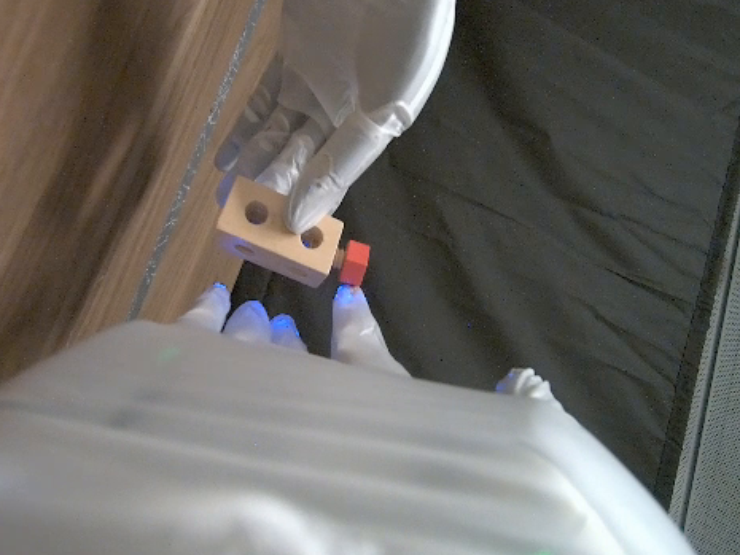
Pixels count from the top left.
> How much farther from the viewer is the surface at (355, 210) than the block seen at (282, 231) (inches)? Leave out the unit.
18.7
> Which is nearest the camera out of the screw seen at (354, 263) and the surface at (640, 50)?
screw seen at (354, 263)
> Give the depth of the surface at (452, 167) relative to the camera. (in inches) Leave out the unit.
26.8
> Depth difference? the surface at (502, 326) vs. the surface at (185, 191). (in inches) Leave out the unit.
12.0
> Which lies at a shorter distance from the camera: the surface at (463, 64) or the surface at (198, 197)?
surface at (198, 197)
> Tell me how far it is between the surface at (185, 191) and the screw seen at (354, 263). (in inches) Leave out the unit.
10.1
